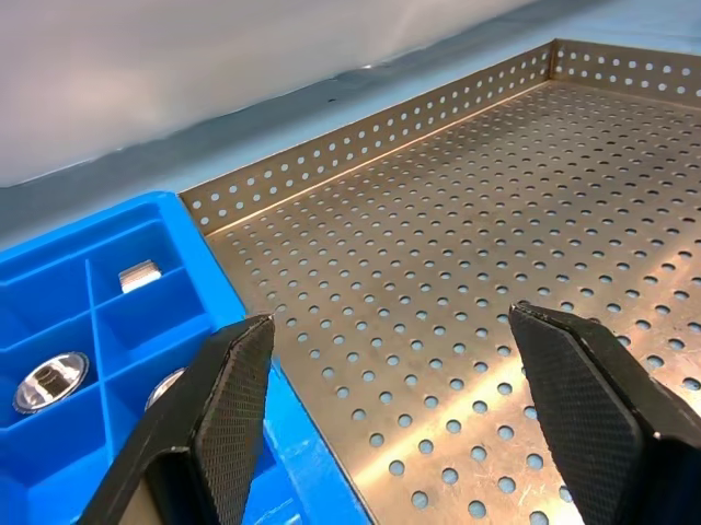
### Quick one: depth of the surface at (494, 240) (mm)? Leave out the unit.
283

### If I'm looking through this camera, how far away is the surface at (234, 397) (mm)? Leave out the unit.
78

### How far is the surface at (622, 326) from me, looking through this camera (mm)? Leave out the unit.
216

### Find the distance between the surface at (185, 90) and the surface at (52, 161). Report lengths in mm. Leave out the unit.
169

